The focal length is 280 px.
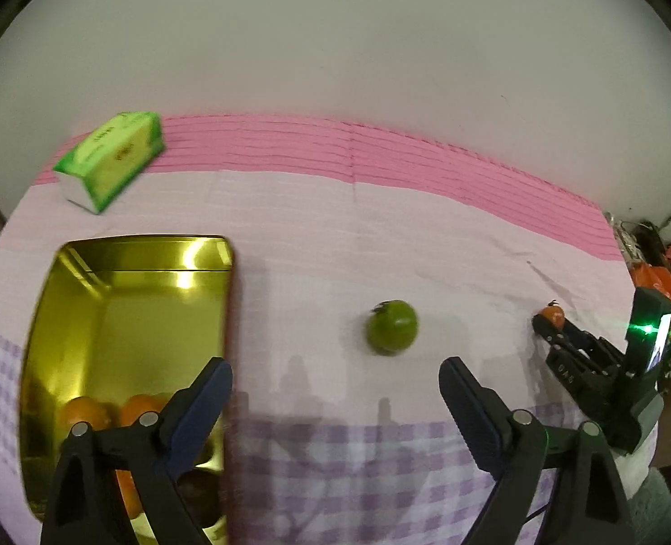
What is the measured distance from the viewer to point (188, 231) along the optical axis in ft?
0.77

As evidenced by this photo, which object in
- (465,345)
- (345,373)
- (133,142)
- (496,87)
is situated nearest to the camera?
(345,373)

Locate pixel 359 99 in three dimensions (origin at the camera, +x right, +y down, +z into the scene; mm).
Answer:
(34, -248, 344)

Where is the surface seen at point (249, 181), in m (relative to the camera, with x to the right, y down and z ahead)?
(-0.092, -0.098, 0.279)

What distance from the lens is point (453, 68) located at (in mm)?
284

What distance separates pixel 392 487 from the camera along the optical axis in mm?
146

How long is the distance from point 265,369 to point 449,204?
262 millimetres

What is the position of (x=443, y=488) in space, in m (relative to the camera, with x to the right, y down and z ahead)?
(0.079, 0.157, 0.146)

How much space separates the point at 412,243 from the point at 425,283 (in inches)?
1.74

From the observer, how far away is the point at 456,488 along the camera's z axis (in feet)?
0.48

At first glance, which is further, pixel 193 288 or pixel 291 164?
pixel 291 164

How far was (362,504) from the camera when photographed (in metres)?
0.14

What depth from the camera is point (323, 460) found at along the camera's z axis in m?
0.15

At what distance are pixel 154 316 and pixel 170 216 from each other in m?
0.11

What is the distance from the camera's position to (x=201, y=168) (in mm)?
284

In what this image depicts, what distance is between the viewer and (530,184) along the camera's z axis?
1.261 ft

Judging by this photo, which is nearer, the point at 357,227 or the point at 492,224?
the point at 357,227

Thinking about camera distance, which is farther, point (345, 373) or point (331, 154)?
point (331, 154)

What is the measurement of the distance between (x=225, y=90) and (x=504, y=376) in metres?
0.49

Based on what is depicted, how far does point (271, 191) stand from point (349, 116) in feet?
0.64

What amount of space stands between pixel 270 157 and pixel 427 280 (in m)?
0.23

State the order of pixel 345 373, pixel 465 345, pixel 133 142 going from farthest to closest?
pixel 133 142 > pixel 465 345 > pixel 345 373

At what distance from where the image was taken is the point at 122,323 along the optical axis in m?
0.17
